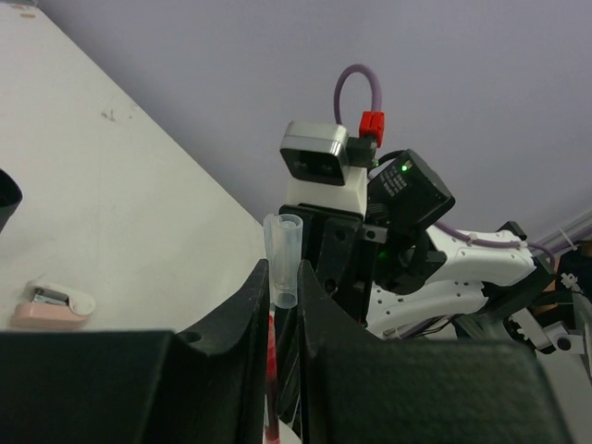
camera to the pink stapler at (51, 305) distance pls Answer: 35.4 centimeters
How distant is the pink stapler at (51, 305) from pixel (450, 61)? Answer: 66.6 centimeters
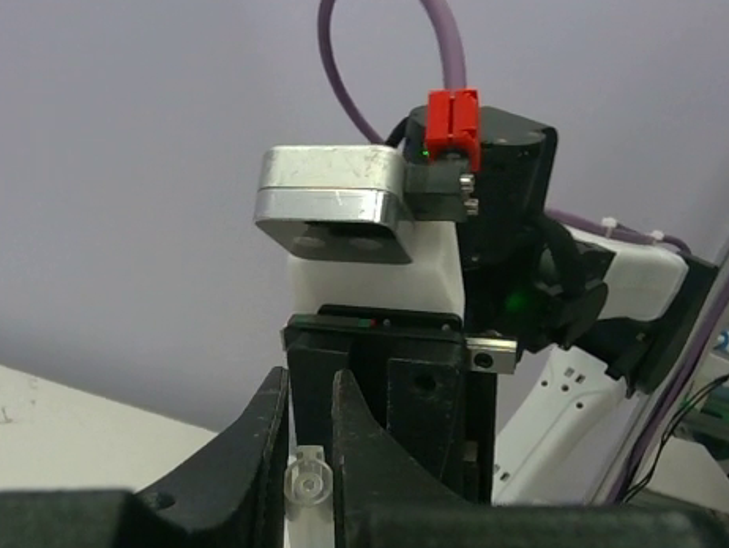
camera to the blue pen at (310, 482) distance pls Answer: 12.0 centimeters
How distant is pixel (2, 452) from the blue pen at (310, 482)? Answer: 65.3 centimeters
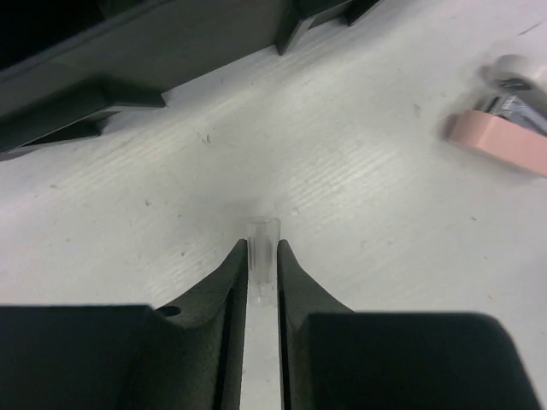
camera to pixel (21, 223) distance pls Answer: 16.0 centimeters
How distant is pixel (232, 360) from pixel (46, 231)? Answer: 13.0 centimeters
